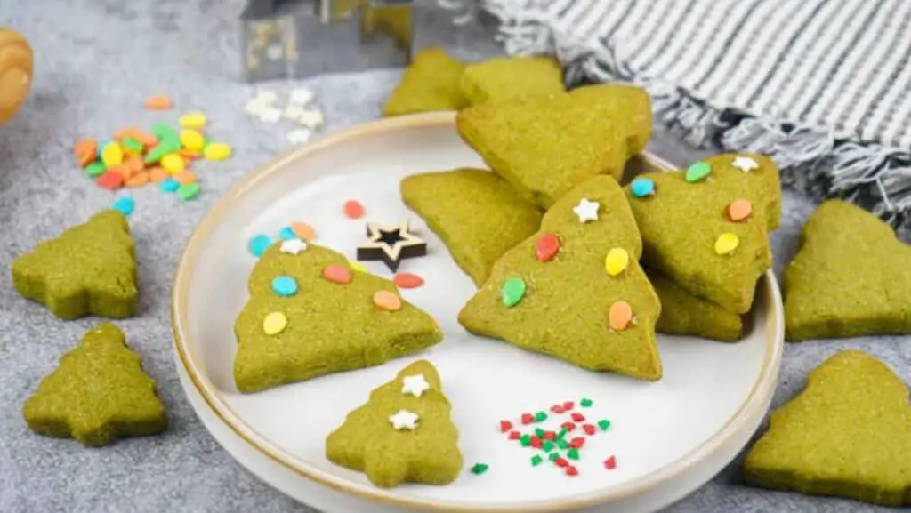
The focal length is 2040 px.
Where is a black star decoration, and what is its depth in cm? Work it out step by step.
Position in the image: (391, 244)
Edges: (358, 246), (426, 244)
Apparent size = √((426 − 358)² + (246 − 244)²) = 68 px
True size ≈ 2.3 cm
Depth = focal length × true size ÷ apparent size = 2040 × 2.3 ÷ 68 = 69.0 cm
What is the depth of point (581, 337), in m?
0.622
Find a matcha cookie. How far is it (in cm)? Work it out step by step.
Position in the image: (319, 319)
Edges: (234, 324), (431, 317)
Apparent size = √((431 − 234)² + (324 − 317)²) = 197 px
True size ≈ 6.1 cm
Depth = focal length × true size ÷ apparent size = 2040 × 6.1 ÷ 197 = 63.2 cm
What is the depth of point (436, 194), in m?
0.684
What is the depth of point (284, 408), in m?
0.615
